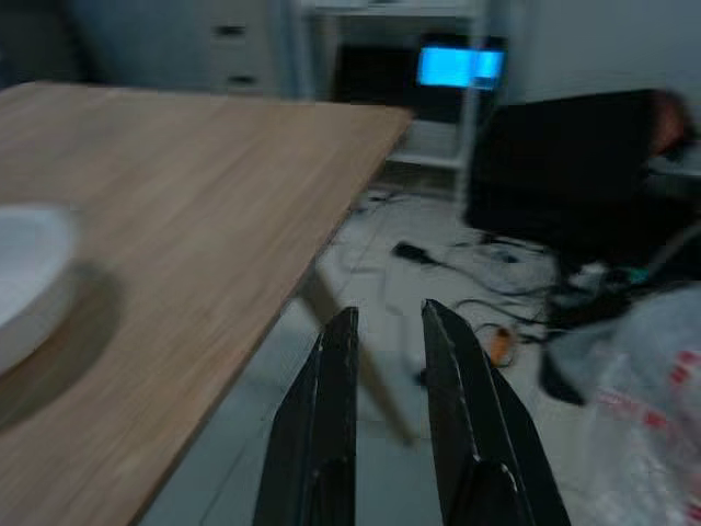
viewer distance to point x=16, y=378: 12.6 in
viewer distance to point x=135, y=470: 10.3 in
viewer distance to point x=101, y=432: 11.1 in
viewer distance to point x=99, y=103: 30.2 in
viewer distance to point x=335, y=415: 2.8 in
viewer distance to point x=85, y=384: 12.3 in
